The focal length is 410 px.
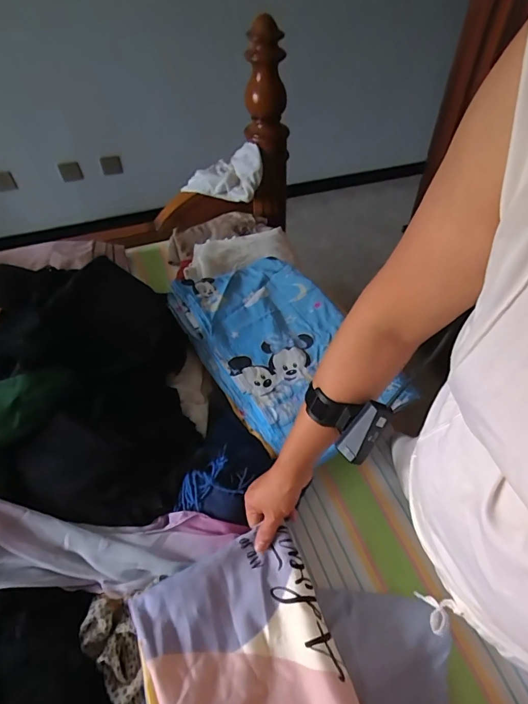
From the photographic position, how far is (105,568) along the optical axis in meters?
0.57

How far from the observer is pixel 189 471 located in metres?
0.63

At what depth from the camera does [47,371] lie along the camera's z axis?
63.2 cm

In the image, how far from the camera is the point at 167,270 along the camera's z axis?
43.05 inches

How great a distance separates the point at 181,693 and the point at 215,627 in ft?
0.23

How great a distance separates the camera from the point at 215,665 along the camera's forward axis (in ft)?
1.55

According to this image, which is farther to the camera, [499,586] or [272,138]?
[272,138]

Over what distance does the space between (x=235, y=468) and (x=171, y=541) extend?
0.433ft

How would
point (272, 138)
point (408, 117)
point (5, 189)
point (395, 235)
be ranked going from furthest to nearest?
point (395, 235)
point (5, 189)
point (408, 117)
point (272, 138)

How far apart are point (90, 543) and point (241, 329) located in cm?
43.8

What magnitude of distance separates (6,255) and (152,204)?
1.55 m

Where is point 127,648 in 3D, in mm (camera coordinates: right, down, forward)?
(-175, 384, 532)

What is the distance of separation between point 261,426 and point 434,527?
364 millimetres

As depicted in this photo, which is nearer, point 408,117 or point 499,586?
point 499,586

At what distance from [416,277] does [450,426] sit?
0.14 m

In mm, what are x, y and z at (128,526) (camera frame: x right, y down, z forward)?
(-192, 249, 589)

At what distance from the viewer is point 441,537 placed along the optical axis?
1.169ft

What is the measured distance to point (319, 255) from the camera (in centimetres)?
222.4

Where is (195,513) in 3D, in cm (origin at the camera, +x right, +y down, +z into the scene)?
(-9.7, 23.1, 58.8)

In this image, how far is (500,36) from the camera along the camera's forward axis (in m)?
1.04

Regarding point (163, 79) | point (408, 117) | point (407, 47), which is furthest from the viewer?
point (408, 117)

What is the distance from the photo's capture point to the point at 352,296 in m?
2.18

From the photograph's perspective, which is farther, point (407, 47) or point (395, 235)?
point (395, 235)
